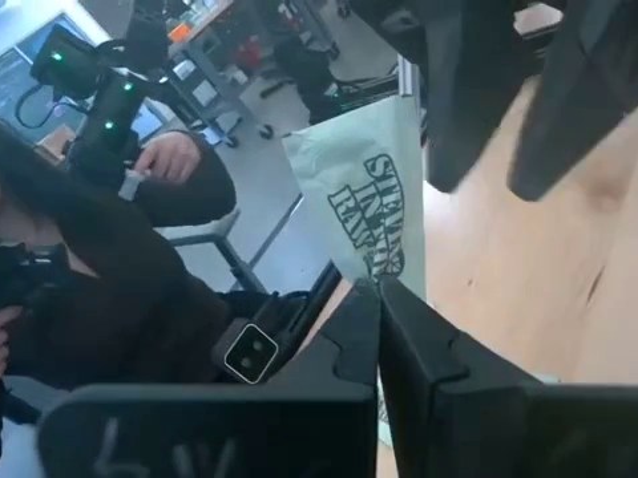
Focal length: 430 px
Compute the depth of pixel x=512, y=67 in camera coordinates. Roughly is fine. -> About 6in.
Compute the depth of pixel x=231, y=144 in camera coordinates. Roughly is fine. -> About 167in.
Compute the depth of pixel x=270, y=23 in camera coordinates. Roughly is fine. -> About 27in.
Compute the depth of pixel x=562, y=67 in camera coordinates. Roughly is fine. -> About 4in.
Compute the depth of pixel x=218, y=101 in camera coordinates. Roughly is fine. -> About 159in.
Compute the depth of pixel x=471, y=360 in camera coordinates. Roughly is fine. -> About 3in.
